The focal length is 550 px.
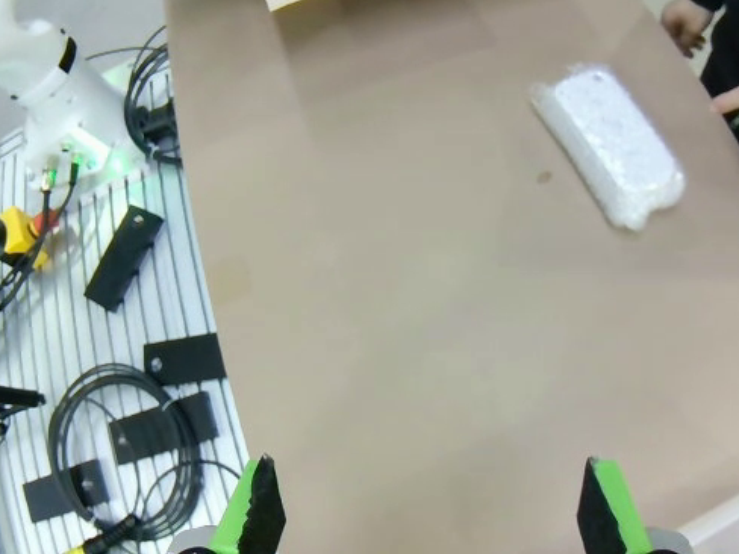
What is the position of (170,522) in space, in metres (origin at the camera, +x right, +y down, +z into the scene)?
(-0.253, 0.302, 0.607)

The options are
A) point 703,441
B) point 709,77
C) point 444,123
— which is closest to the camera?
point 703,441

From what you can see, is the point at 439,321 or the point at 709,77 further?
the point at 709,77

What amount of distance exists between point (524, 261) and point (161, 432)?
478 mm

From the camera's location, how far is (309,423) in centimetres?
48.5

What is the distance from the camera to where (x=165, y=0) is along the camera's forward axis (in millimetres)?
694

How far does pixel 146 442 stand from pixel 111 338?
16.1cm

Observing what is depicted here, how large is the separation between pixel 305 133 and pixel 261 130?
5.2 cm

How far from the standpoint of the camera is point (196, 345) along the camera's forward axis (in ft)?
2.20

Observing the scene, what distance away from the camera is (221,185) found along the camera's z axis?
576 millimetres

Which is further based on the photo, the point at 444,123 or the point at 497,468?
the point at 444,123

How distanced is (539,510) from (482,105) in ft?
1.34

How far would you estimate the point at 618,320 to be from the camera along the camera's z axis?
1.542 ft

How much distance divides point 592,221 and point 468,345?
174 mm

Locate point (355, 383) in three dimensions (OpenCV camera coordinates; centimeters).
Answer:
(-1.3, 9.6, 49.0)

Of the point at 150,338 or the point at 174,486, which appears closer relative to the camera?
the point at 174,486

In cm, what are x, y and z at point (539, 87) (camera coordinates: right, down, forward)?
(18.3, -21.1, 55.7)

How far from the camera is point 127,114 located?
769mm

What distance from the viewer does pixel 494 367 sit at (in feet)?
1.56

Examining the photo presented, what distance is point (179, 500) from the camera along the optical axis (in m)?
0.61

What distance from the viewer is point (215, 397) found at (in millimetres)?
649

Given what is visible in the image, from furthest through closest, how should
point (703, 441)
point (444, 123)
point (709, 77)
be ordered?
point (709, 77)
point (444, 123)
point (703, 441)

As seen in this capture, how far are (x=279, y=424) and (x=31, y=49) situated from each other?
0.56m
